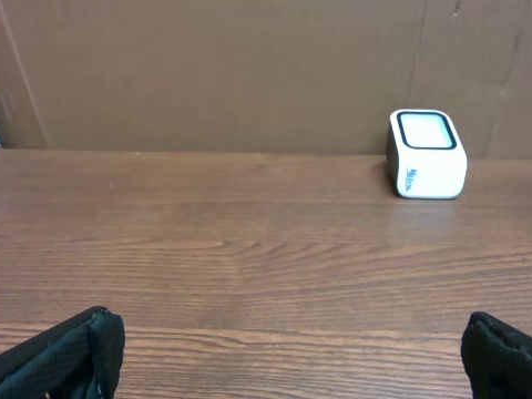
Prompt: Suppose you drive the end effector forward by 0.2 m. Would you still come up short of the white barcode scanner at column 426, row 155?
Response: yes

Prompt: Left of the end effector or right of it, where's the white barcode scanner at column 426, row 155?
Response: right

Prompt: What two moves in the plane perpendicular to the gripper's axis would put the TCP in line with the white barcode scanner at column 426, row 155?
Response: right by 0.181 m, down by 0.083 m

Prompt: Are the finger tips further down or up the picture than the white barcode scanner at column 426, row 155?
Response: down

